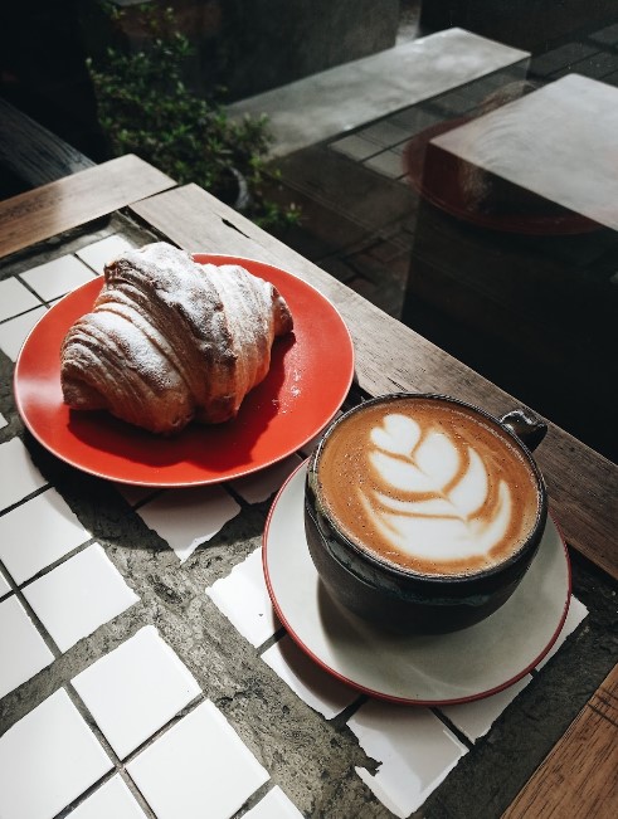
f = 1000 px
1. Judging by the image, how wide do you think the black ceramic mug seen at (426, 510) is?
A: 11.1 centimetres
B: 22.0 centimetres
A
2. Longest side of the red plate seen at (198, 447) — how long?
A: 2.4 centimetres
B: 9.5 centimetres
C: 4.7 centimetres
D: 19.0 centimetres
D
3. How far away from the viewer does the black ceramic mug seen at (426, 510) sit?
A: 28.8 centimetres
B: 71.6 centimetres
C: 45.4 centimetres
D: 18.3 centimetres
C
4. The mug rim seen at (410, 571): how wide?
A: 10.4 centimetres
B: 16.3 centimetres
A
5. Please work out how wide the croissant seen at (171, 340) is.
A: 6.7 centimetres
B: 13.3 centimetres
B
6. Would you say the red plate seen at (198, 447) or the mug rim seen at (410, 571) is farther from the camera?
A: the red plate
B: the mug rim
A
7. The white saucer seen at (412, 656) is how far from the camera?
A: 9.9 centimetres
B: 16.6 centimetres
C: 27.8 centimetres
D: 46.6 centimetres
D
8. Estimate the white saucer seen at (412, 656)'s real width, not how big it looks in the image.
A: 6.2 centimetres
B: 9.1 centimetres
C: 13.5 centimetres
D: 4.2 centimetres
C
